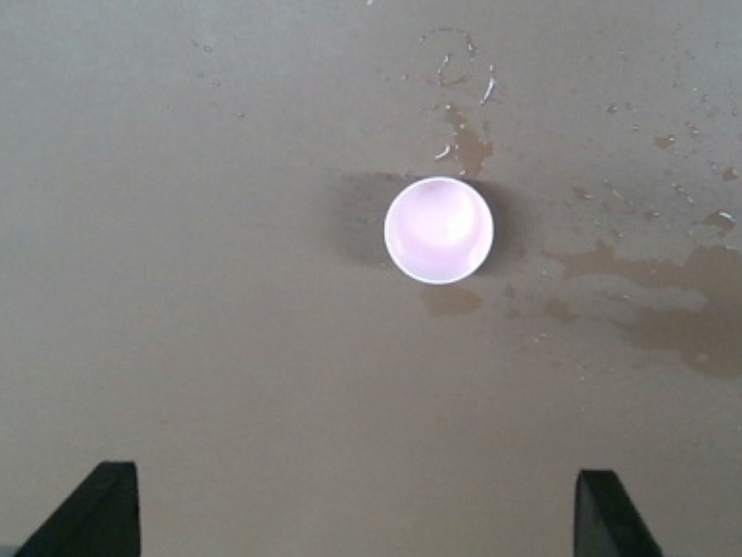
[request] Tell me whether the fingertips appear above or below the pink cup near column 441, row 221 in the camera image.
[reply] Below
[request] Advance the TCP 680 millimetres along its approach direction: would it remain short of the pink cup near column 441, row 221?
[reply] No
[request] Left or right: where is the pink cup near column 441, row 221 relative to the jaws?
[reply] Right
